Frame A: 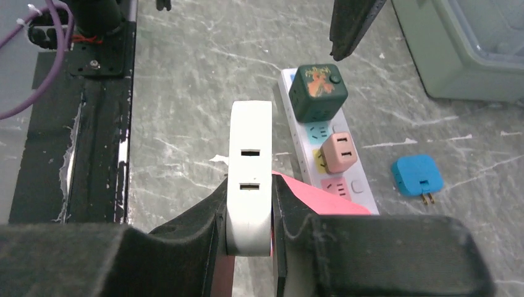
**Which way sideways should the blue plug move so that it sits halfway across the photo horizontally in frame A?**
left

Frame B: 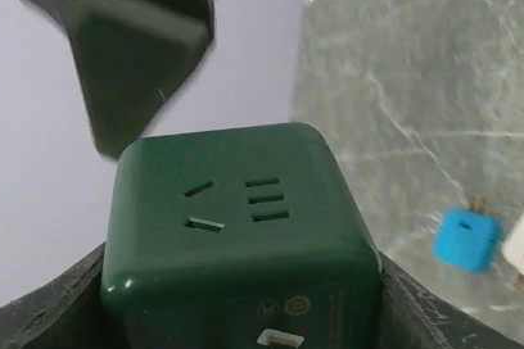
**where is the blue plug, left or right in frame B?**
right

